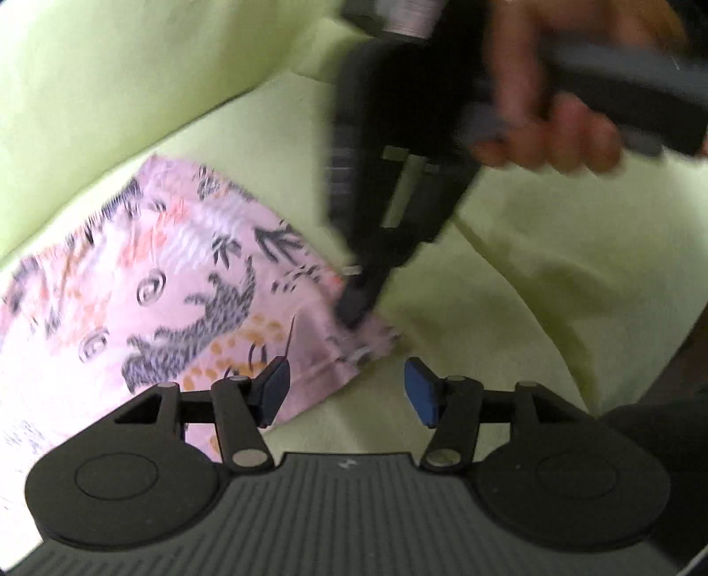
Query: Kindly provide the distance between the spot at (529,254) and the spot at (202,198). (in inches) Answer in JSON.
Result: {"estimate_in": 10.5}
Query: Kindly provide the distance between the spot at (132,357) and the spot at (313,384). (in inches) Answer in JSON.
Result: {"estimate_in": 5.2}
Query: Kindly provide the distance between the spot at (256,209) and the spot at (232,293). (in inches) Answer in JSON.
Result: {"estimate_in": 3.0}
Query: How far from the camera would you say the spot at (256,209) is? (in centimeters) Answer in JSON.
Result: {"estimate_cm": 24.5}
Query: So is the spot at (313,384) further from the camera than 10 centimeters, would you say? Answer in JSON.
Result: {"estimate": true}
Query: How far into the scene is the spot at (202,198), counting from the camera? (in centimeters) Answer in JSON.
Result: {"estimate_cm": 26.1}
